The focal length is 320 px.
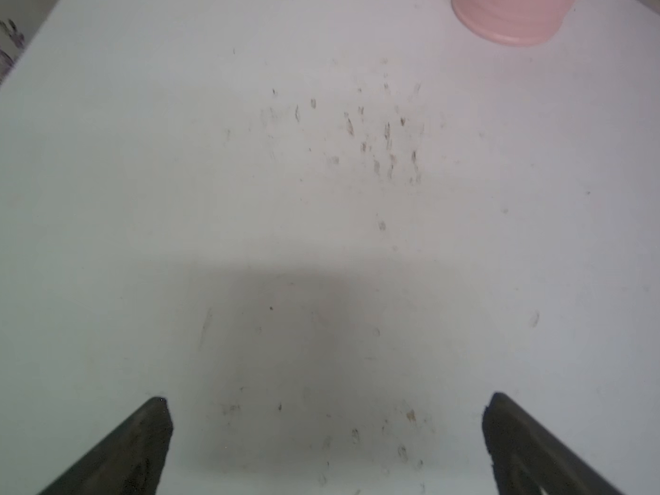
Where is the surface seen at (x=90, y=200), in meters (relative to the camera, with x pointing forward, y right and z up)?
(0.190, -0.145, 0.027)

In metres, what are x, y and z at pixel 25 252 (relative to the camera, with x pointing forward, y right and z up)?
(0.178, -0.171, -0.002)

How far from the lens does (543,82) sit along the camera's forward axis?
231mm

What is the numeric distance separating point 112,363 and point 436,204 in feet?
0.628

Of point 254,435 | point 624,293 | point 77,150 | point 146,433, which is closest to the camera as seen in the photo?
point 146,433

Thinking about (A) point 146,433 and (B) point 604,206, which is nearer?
(A) point 146,433

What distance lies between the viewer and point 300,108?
0.219 m

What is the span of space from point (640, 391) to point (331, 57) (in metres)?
0.265

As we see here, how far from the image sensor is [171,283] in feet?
0.567

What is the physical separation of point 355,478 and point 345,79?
0.749 feet

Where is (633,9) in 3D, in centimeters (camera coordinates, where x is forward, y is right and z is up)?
(26.7, 26.4, 19.4)

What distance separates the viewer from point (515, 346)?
0.164 meters

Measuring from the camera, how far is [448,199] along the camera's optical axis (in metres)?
0.193

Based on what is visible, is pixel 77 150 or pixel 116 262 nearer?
pixel 116 262

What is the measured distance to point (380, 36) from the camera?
0.812 ft

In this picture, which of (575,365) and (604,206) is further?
(604,206)

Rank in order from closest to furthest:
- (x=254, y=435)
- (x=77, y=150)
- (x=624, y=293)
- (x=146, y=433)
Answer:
(x=146, y=433)
(x=254, y=435)
(x=624, y=293)
(x=77, y=150)

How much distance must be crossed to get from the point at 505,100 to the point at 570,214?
8.9 centimetres

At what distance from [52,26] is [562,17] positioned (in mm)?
404

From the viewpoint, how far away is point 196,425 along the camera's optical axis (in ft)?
0.491

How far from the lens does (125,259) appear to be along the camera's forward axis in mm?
177

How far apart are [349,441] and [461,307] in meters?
0.084

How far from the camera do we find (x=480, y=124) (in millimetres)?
216
